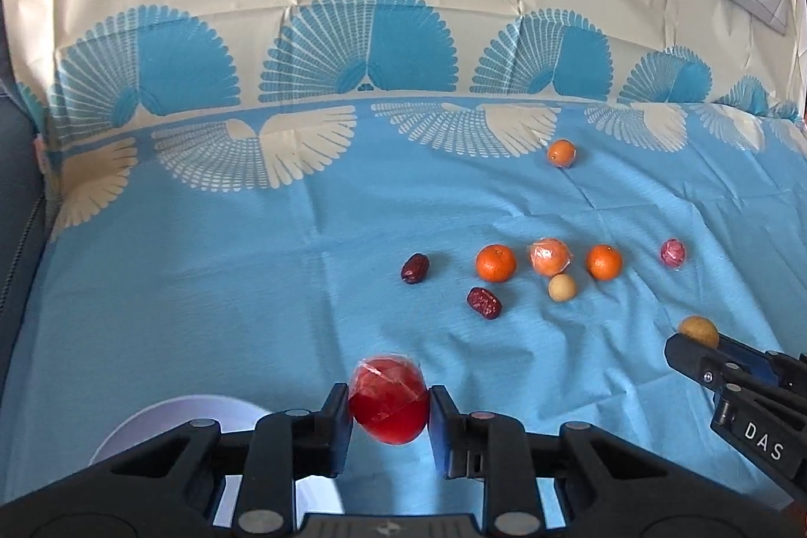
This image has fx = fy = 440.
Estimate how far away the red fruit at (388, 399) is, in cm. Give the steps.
Real size ≈ 3.0 cm
Edges: (388, 355), (388, 443)
Size in the image = 443 - 355 = 88 px
Distance = focal length · real size / size in the image = 440 · 3.0 / 88 = 15.0 cm
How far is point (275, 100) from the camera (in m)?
0.525
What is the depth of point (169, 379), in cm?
32.3
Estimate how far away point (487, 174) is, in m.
0.495
